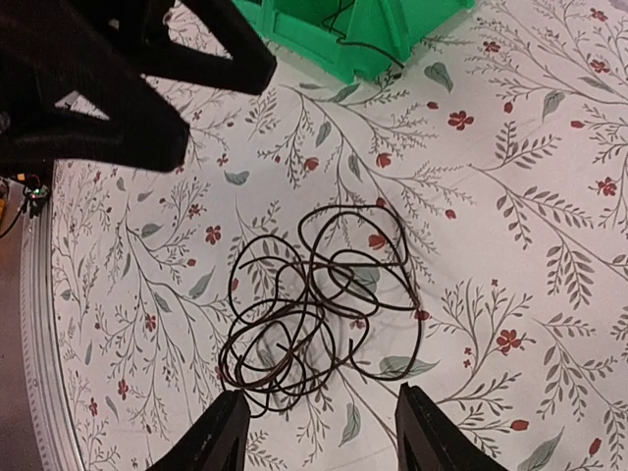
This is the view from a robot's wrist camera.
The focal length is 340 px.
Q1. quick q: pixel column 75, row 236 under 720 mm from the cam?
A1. yes

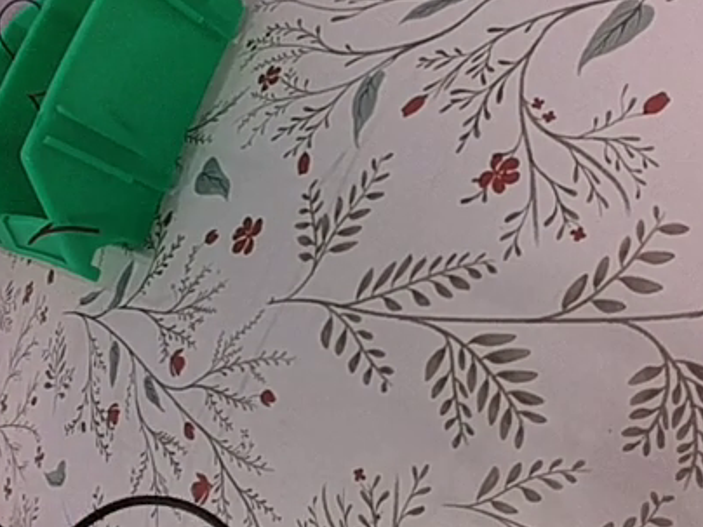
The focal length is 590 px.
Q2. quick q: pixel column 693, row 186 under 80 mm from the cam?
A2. no

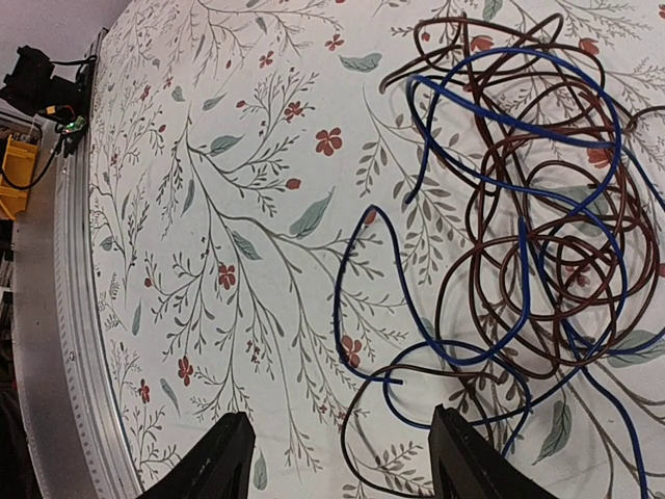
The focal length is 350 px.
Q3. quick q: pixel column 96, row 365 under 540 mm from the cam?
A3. yes

